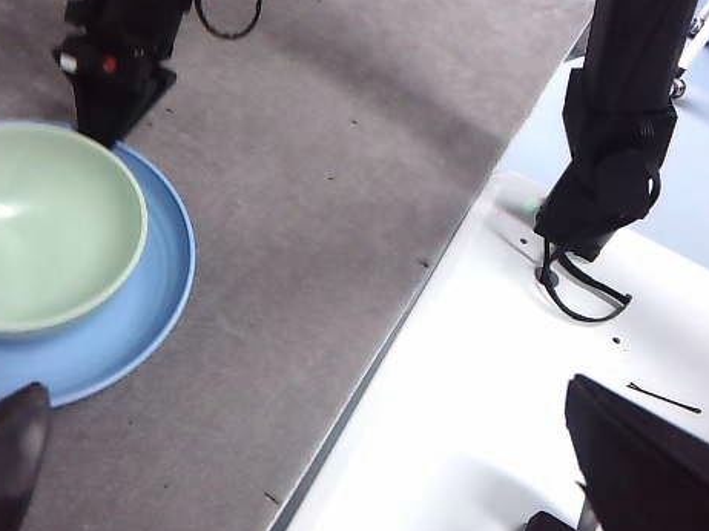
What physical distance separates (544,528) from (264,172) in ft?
1.06

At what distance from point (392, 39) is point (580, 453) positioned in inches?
26.32

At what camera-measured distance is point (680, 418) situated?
527 mm

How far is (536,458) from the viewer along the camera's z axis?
1.559 ft

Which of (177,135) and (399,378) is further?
(177,135)

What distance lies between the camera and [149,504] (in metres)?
0.39

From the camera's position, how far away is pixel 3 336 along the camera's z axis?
1.297 feet

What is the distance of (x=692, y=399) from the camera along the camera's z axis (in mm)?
540

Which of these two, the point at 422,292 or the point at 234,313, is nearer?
the point at 234,313

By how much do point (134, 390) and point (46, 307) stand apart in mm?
75

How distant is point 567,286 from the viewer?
0.57 m

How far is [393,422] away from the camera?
0.46 meters

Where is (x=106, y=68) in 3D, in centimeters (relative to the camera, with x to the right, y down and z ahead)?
(-16.4, -13.1, 44.9)

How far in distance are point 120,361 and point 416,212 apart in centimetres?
27.3

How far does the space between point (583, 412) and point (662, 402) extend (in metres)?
0.46

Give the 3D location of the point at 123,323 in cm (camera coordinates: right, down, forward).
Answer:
(-14.6, 3.7, 43.6)

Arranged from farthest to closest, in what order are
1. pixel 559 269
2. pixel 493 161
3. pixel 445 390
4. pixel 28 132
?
pixel 493 161 > pixel 559 269 > pixel 445 390 > pixel 28 132

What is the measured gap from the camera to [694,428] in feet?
1.72

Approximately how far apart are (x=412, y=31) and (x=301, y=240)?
33.7 cm

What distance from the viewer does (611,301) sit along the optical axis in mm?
577

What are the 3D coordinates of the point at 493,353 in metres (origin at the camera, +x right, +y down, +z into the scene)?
(0.100, 0.064, 0.517)

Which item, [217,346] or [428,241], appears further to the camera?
[428,241]

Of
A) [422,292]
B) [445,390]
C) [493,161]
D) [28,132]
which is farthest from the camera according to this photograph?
[493,161]
